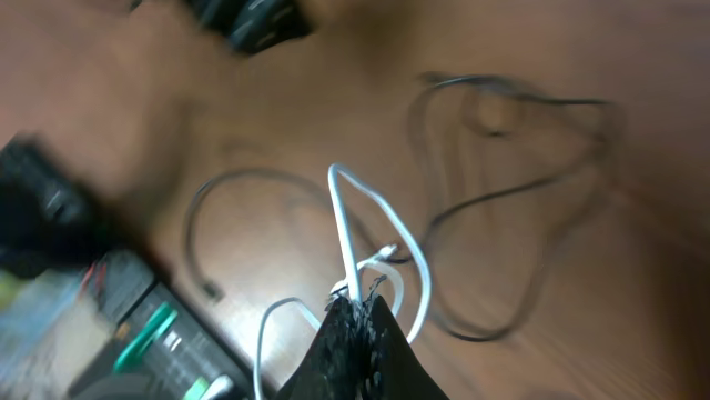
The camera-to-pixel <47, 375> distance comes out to 40 cm.
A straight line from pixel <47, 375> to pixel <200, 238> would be 22 cm long.
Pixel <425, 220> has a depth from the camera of 40 cm.
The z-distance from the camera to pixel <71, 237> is 40 cm.
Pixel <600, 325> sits 36 cm from the camera.
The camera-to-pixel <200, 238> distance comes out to 43 cm.
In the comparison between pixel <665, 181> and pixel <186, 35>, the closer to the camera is pixel <665, 181>.
